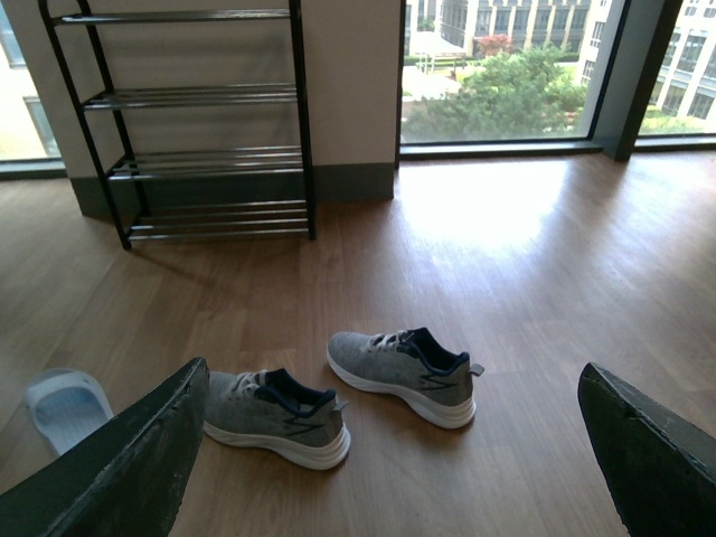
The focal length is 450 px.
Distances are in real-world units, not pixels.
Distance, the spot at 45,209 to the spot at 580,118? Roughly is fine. 1971 millimeters.
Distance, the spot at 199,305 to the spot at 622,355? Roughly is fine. 823 millimeters.
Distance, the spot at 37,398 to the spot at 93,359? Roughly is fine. 114 millimeters.
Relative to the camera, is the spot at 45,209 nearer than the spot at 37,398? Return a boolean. False
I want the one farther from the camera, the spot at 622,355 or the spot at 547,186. The spot at 547,186.
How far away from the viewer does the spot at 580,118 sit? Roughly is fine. 1819 millimeters.
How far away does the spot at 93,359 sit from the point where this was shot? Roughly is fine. 787 millimeters.
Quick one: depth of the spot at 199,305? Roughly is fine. 929 millimeters.
